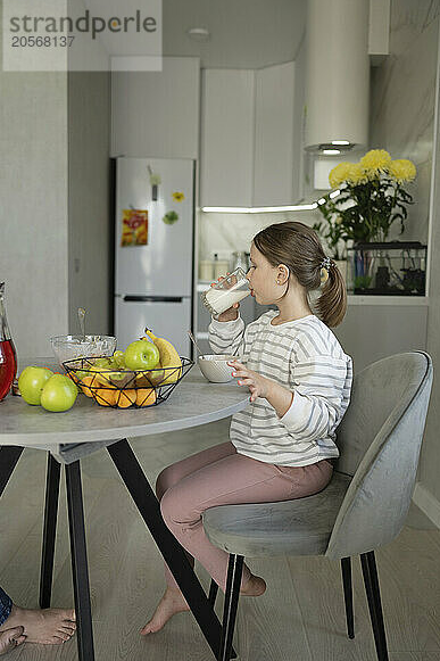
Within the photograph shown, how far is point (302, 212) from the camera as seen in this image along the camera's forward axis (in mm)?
5788

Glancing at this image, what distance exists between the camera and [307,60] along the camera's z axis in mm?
4056

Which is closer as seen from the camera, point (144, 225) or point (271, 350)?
point (271, 350)

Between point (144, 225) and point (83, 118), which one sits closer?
point (83, 118)

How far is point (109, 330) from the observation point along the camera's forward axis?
5.64 m

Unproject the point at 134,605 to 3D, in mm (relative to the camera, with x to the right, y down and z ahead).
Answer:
(-244, 788, 2027)

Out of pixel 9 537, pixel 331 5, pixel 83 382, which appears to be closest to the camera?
pixel 83 382

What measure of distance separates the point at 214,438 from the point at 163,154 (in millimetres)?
2564

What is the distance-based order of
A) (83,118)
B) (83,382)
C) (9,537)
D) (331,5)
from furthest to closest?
(83,118) > (331,5) > (9,537) > (83,382)

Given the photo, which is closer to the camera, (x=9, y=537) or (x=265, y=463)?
(x=265, y=463)

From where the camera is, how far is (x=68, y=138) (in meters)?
4.10

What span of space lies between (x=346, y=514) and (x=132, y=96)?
4820mm

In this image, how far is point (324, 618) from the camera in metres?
1.97

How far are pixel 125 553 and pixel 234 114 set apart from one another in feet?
13.7

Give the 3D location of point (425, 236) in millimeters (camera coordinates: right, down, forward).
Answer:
(901, -413, 3099)

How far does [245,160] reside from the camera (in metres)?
5.72

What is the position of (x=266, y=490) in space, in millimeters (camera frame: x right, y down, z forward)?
(106, 365, 1611)

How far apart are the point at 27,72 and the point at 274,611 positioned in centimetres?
327

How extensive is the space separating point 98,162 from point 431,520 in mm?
3457

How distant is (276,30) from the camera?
15.7 feet

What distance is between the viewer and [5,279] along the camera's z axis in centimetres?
412

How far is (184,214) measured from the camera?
5.41 meters

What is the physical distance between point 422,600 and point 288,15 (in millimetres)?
3732
